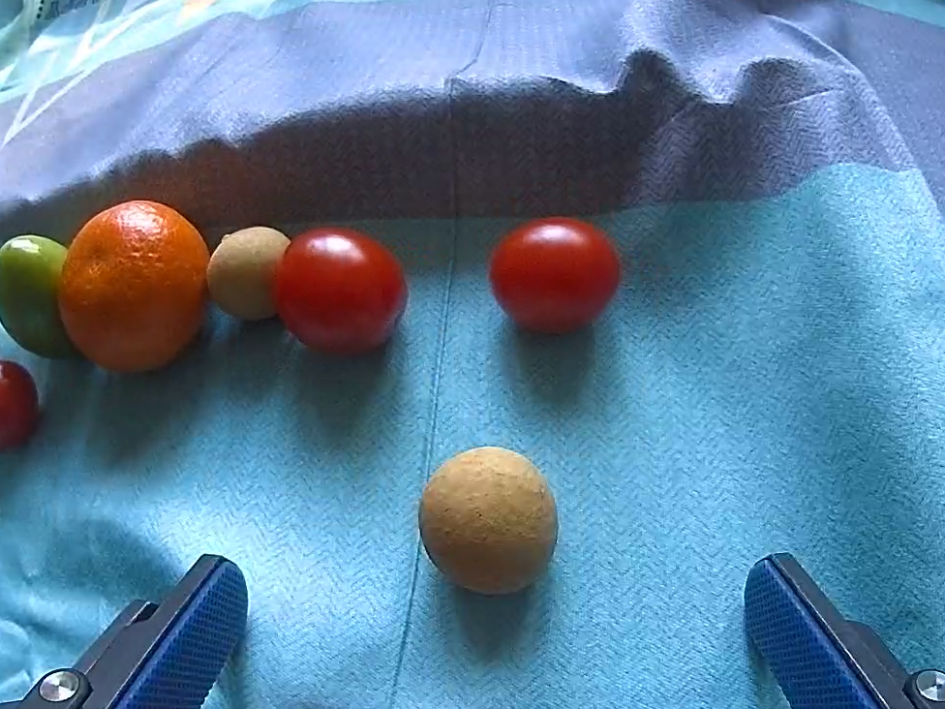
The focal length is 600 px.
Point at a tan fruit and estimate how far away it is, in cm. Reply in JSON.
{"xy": [487, 511], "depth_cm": 10.3}
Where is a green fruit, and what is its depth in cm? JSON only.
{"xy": [24, 289], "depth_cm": 12.9}
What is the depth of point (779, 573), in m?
0.095
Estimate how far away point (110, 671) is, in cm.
6.8
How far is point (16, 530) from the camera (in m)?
0.130
